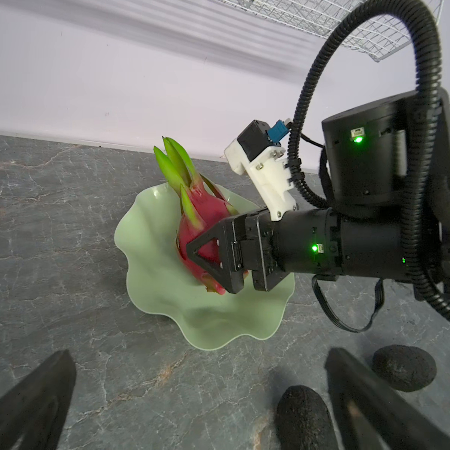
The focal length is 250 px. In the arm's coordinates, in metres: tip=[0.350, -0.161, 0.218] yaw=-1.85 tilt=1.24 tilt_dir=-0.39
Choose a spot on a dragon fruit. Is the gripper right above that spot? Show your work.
Dragon fruit: at (203, 208)
Spot straight below the gripper: (129, 436)
Offset right in the picture ≈ 0.045 m
Offset up in the picture ≈ 0.188 m
Picture right, in the arm's axes = (cos(yaw), sin(yaw)) = (cos(-1.85), sin(-1.85)) = (-0.276, -0.961)
Picture up, in the arm's axes = (-sin(yaw), cos(yaw)) = (0.961, -0.276)
Move = offset right × picture right + offset up × picture up = 0.045 × (-0.276, -0.961) + 0.188 × (0.961, -0.276) = (0.168, -0.095) m
Goal = tip + move = (0.350, -0.161) + (0.168, -0.095) = (0.518, -0.256) m
Length of the move = √(0.168² + (-0.095)²) = 0.193 m
Lined up (within 0.02 m)? 0.193 ≥ 0.02, so no
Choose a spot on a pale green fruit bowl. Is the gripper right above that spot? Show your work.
Pale green fruit bowl: at (213, 317)
Spot straight below the gripper: (129, 436)
Offset right in the picture ≈ 0.082 m
Offset up in the picture ≈ 0.105 m
Picture right, in the arm's axes = (cos(yaw), sin(yaw)) = (cos(-1.85), sin(-1.85)) = (-0.276, -0.961)
Picture up, in the arm's axes = (-sin(yaw), cos(yaw)) = (0.961, -0.276)
Move = offset right × picture right + offset up × picture up = 0.082 × (-0.276, -0.961) + 0.105 × (0.961, -0.276) = (0.078, -0.108) m
Goal = tip + move = (0.350, -0.161) + (0.078, -0.108) = (0.428, -0.269) m
Length of the move = √(0.078² + (-0.108)²) = 0.133 m
Lined up (within 0.02 m)? 0.133 ≥ 0.02, so no
